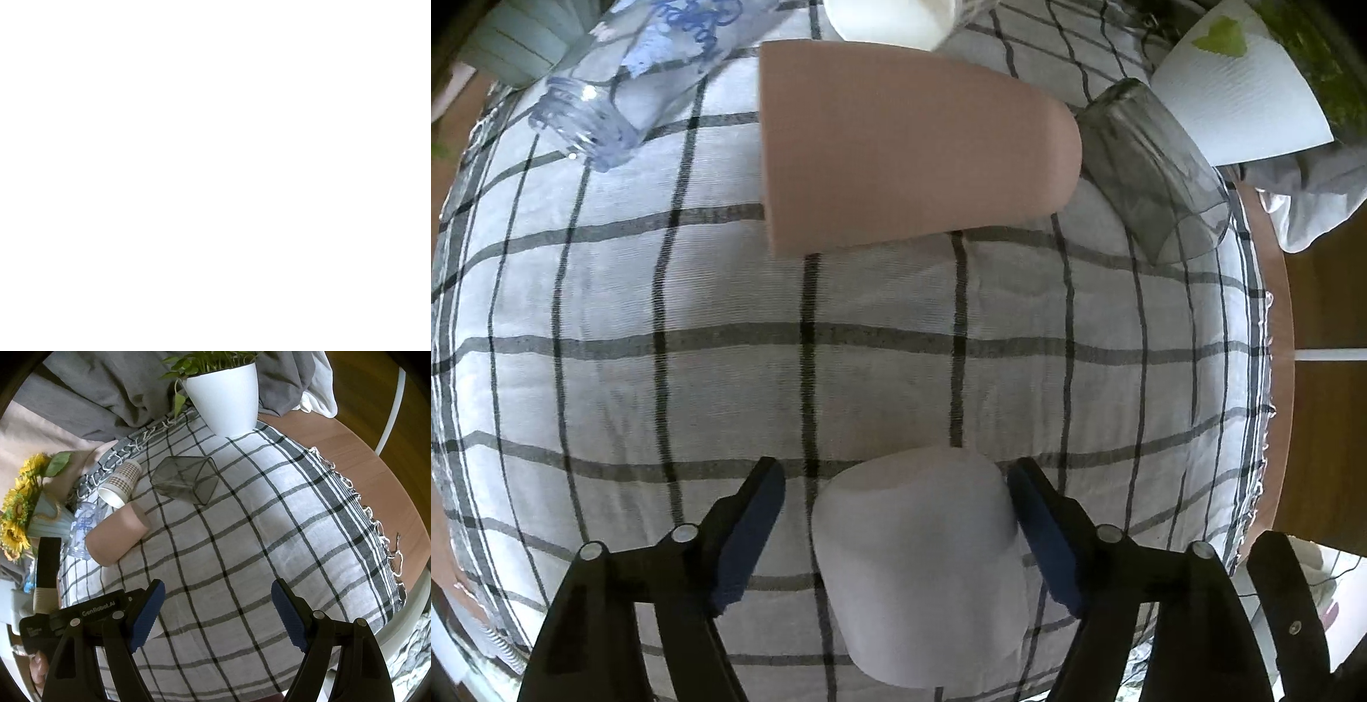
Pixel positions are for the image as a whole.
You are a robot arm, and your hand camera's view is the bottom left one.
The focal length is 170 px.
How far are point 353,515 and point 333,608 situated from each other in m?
0.137

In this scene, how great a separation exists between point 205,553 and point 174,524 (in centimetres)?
7.4

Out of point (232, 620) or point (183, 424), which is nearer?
point (232, 620)

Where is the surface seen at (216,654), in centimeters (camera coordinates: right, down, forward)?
(-0.2, 15.3, 17.7)

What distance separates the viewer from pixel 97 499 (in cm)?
36.6

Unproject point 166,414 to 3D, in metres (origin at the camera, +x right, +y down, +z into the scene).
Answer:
(-0.139, -0.329, 0.344)

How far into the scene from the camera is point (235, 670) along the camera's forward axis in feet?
0.532

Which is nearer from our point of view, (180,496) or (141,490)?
(180,496)

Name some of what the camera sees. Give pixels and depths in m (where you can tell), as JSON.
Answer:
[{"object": "sunflower vase", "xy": [27, 512]}, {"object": "white plant pot", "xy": [226, 396], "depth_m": 0.204}]

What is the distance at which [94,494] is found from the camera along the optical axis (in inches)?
15.01

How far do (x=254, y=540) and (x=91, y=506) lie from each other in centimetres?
34.0

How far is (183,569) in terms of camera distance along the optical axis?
230 mm

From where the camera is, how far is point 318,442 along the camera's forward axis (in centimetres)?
25.2

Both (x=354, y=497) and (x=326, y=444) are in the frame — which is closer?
(x=354, y=497)

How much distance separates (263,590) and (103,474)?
50.5 cm

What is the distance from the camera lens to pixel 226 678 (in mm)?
160

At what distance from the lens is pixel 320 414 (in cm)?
28.1

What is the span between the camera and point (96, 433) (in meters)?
0.337
